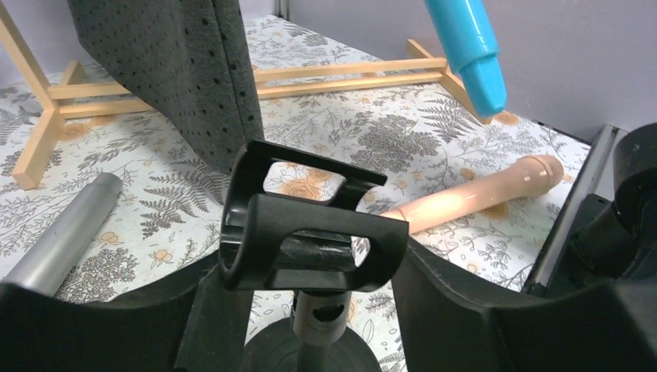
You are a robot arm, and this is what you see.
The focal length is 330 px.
<question>I'd like the distance from the camera to the surface at x=380, y=168. Reply in plain English.</question>
<answer>Depth: 16.4 in.</answer>
<question>At what distance from the camera does the surface at x=207, y=215 appear? Reply in plain English.</question>
<answer>Roughly 13.6 in from the viewpoint.</answer>
<question>Find the depth of the surface at x=543, y=177. Reply in plain English.</question>
<answer>Estimated at 14.6 in.</answer>
<question>hey which is further back, the surface at x=33, y=268 or the surface at x=245, y=311
Reply in plain English.</question>
<answer>The surface at x=33, y=268 is deeper.</answer>
<question>Is the surface at x=352, y=199 nearer the camera than the surface at x=565, y=34 is?</question>
<answer>yes</answer>
